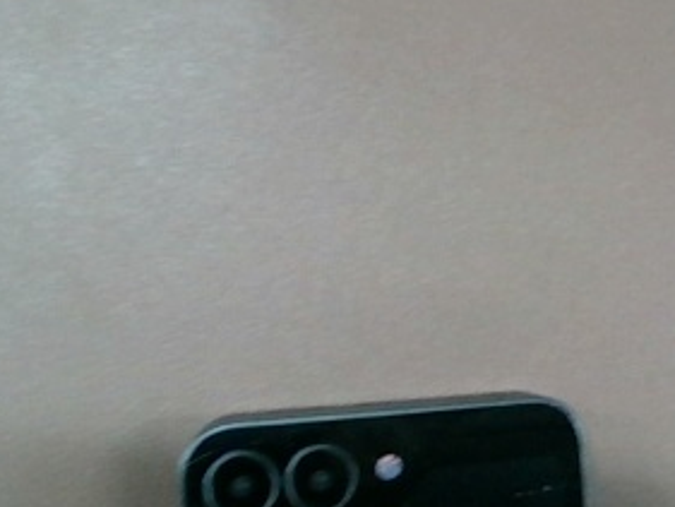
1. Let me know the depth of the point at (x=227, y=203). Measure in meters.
0.183 m.
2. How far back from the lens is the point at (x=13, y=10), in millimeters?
183 mm.
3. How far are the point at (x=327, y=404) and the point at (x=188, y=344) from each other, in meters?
0.028 m.
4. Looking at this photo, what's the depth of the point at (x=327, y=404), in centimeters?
18.0 cm.
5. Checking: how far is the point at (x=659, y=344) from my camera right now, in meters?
0.186 m.
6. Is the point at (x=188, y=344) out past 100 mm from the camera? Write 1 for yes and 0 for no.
1
